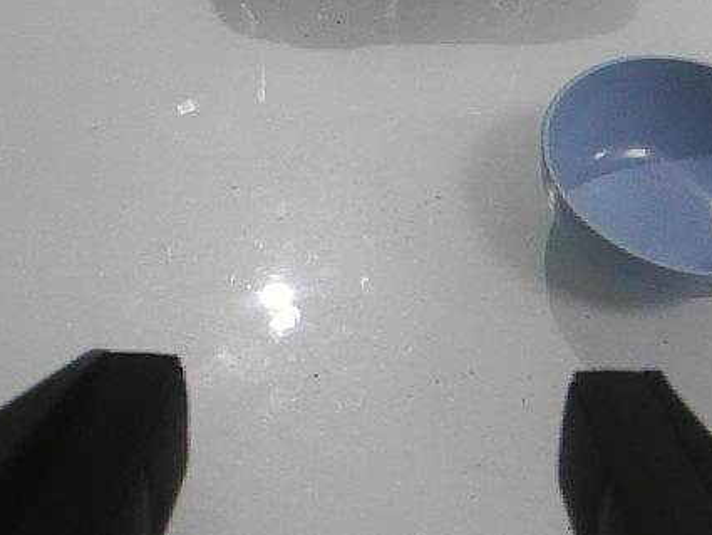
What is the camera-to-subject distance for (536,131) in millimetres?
464

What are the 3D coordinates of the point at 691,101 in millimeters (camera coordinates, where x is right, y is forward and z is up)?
(177, 426, 88)

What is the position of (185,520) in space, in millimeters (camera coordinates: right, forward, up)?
(-69, 345, -103)

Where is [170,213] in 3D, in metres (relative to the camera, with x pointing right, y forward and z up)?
(-0.096, 0.428, 0.028)

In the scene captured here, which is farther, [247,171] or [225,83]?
[225,83]

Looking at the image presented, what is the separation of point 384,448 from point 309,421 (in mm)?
35

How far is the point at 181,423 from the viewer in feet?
0.372

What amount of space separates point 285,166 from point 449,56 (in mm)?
131

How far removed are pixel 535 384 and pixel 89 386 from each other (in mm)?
300

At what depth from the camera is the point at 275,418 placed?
0.369 metres

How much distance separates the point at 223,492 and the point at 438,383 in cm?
10.5

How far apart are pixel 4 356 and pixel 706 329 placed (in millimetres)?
329

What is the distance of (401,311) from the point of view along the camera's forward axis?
0.399 meters

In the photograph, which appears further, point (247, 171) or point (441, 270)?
point (247, 171)

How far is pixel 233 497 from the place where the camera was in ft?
1.151

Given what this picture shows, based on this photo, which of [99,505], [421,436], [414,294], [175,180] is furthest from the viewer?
[175,180]

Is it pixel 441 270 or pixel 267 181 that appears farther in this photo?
pixel 267 181

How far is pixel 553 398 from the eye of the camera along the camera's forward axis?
37.5 centimetres

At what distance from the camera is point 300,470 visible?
1.171ft

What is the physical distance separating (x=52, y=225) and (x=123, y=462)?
0.358 meters

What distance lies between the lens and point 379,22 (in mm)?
509

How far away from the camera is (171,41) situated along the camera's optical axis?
49.7 centimetres

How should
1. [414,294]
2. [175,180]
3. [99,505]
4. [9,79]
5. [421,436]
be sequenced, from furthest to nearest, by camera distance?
[9,79] > [175,180] > [414,294] > [421,436] > [99,505]
